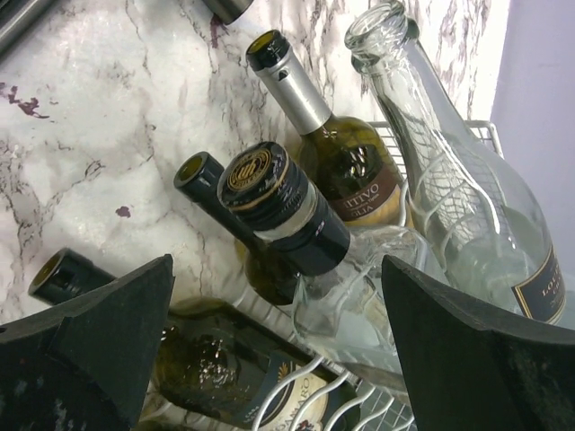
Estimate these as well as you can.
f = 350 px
**Question:** When painting this scene from back to front, would the dark green bottle near [220, 363] be painted after the gold emblem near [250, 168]?
(1) no (2) yes
**Answer:** 1

**Question:** To set a block down between the wine bottle near [476, 210] and the gold emblem in the image, which side of the wine bottle near [476, 210] should it go on, right or left?
(1) right (2) left
**Answer:** 2

**Question:** Going from the bottom of the image toward the top, which do you get to later: the gold emblem or the dark green bottle near [220, 363]?
(1) the dark green bottle (2) the gold emblem
**Answer:** 2

**Question:** To widen the gap between the dark green bottle near [220, 363] and the wine bottle near [476, 210] by nudging only the wine bottle near [476, 210], which side of the wine bottle near [476, 210] do you touch, left or right, in the camera's view?
(1) left (2) right
**Answer:** 1

**Question:** Rebuilding this photo as paper cutout layers, should the dark green bottle near [220, 363] be placed behind the gold emblem?
(1) no (2) yes
**Answer:** 2

